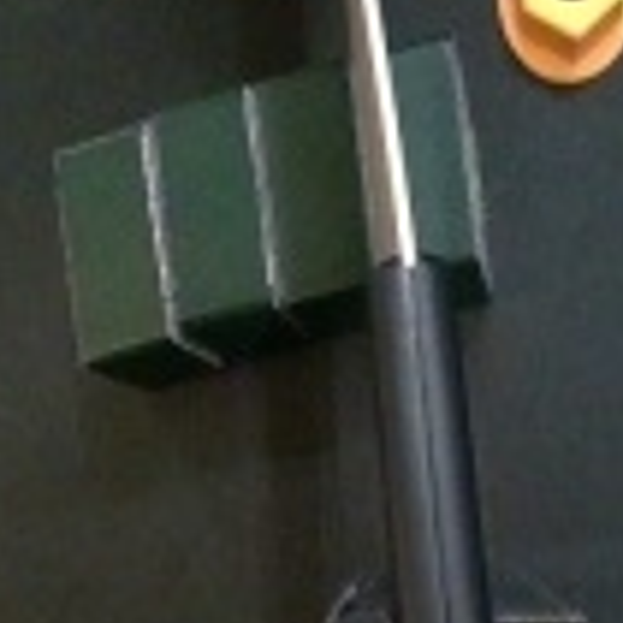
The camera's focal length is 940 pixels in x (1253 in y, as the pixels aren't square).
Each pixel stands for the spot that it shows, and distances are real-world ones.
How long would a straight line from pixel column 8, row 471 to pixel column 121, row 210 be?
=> 66 millimeters.
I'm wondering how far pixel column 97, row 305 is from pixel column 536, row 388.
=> 97 millimeters.
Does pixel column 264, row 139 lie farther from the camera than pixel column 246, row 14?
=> Nope.
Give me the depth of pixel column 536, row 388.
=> 211 millimeters.
